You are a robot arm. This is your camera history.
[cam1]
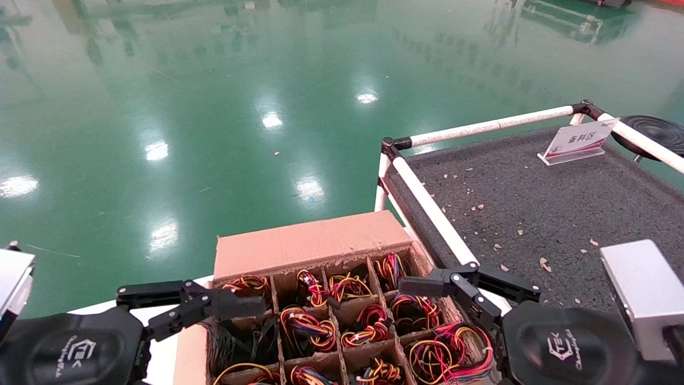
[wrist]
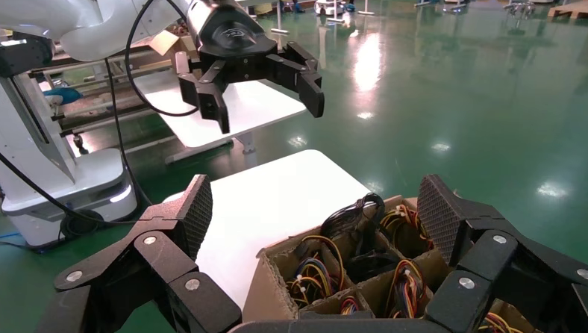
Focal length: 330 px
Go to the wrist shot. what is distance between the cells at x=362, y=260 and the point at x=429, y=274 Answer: 92 mm
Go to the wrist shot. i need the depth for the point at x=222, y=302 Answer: 75 mm
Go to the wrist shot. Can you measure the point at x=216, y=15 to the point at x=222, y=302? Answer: 327 mm
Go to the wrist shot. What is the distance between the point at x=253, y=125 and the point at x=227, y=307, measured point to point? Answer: 1380 mm
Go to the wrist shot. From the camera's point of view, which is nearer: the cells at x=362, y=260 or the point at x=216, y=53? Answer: the point at x=216, y=53
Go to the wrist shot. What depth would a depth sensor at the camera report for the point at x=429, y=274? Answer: 447 mm
